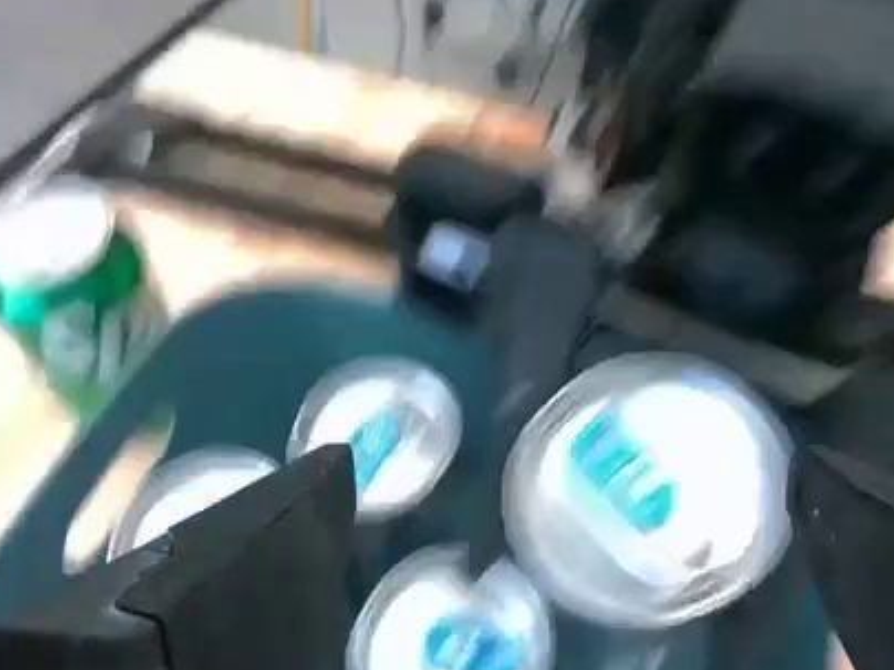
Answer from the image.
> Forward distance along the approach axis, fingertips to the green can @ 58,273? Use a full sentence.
Counting only the direction the gripper points, the green can @ 58,273 is ahead of the jaw tips by 6.8 in.
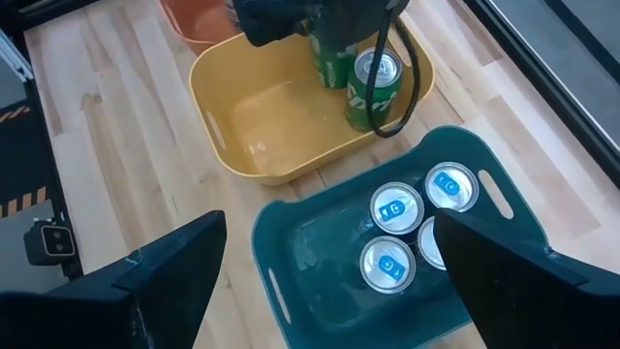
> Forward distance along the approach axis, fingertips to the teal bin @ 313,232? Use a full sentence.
Counting only the direction the gripper points, the teal bin @ 313,232 is ahead of the jaw tips by 11.1 in.
